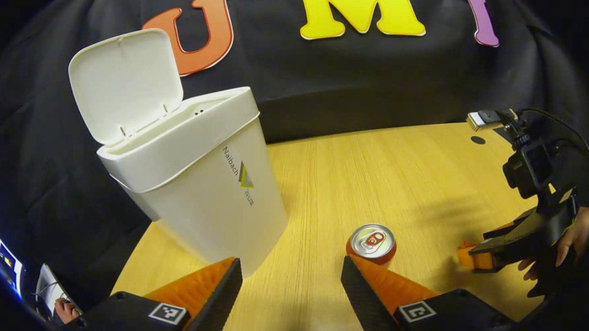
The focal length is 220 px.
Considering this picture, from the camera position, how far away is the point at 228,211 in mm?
246

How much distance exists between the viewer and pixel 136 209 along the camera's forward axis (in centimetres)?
65.5

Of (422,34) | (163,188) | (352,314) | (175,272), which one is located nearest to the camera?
(163,188)

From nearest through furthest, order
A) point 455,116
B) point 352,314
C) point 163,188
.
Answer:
point 163,188, point 352,314, point 455,116

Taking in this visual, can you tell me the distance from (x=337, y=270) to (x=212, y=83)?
0.577m

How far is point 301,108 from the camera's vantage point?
1.855 ft

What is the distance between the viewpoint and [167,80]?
30.5cm

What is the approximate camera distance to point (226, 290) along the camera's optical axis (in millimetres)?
99

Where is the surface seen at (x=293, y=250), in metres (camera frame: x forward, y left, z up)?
(0.338, 0.001, -0.166)

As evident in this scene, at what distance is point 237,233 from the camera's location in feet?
0.865

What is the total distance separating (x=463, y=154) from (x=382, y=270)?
0.531m

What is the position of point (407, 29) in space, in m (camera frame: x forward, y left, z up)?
(0.386, -0.293, 0.411)

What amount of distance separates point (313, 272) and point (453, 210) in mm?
298

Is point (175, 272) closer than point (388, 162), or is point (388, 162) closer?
point (175, 272)

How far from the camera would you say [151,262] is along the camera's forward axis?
1.144 feet

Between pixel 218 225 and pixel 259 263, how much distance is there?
0.444ft

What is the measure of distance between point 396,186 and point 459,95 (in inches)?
16.93

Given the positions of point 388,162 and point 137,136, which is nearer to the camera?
point 137,136

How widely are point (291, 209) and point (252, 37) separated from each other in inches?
19.10

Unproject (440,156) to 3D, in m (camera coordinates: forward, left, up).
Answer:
(0.459, -0.380, 0.033)

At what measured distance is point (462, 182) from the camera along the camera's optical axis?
368 mm

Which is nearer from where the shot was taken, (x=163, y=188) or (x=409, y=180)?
(x=163, y=188)

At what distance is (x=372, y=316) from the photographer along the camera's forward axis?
0.076m
